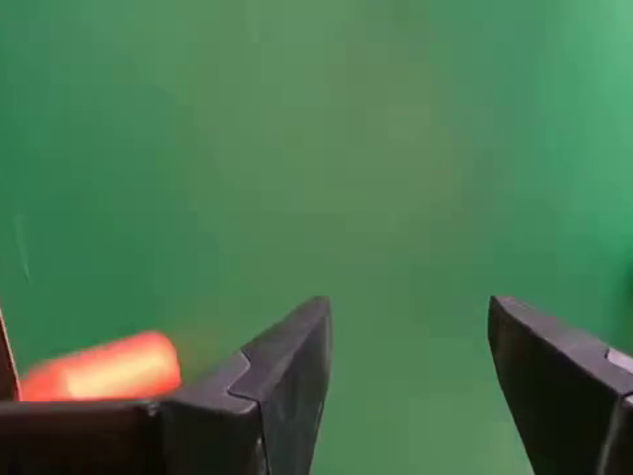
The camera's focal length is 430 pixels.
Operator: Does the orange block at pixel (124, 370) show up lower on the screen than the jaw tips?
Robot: yes
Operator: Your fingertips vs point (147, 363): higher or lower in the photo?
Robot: higher
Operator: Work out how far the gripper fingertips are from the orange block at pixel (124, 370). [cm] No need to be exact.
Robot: 15 centimeters
